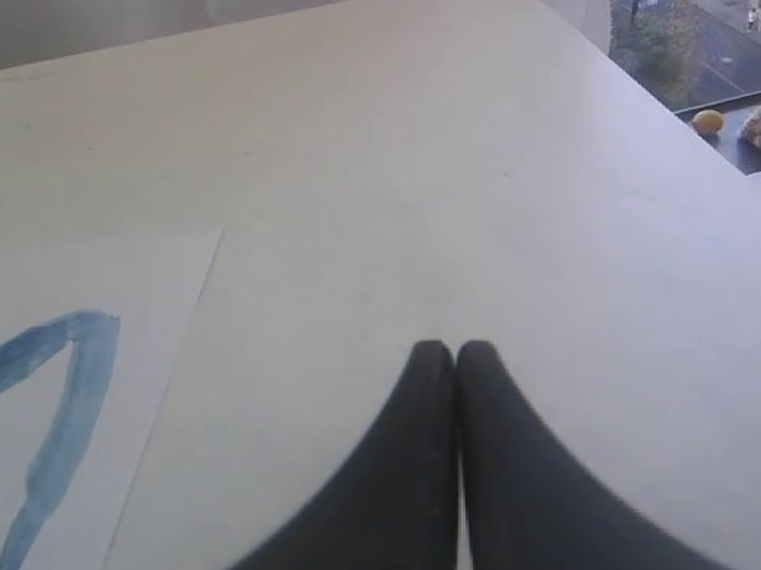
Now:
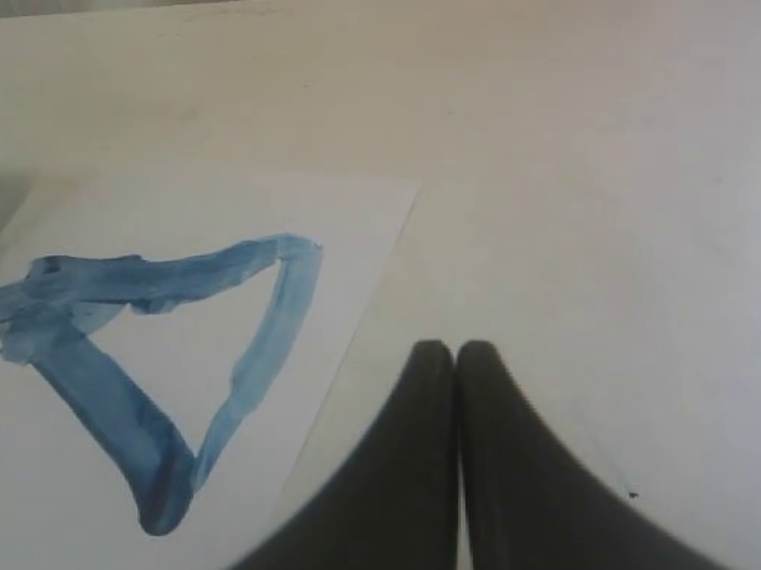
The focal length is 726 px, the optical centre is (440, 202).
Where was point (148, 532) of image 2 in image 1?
out of view
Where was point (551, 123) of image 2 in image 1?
[349, 147]
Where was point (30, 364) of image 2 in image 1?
out of view
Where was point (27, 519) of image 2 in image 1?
out of view
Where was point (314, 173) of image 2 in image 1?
[103, 240]
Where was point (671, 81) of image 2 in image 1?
[458, 90]
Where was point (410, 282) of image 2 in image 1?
[217, 336]
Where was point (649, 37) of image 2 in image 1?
[435, 50]
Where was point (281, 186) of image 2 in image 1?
[68, 261]
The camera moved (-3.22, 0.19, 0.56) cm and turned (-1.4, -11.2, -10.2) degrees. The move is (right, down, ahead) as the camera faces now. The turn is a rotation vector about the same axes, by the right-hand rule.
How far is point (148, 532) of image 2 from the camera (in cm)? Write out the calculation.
In image 1: out of view, so can't triangulate
Estimated depth: about 27.4 cm
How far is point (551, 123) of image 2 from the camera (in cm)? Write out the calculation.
In image 1: (349, 147)
Lens distortion: small
Without the rotation = (349, 147) rotated by (1.4, 11.2, 10.2) degrees = (503, 127)
Disparity in x = 503 - 551 = -48 px
Pixels from centre = 503 - 440 = 63 px
Depth = (focal length * move right - pixels from centre * move ahead) / disparity = (726 * (-3.22) - 63 * 0.56) / (-48) = (-2337.72 - 35.28) / (-48) = -2373 / (-48) = 49.4 cm
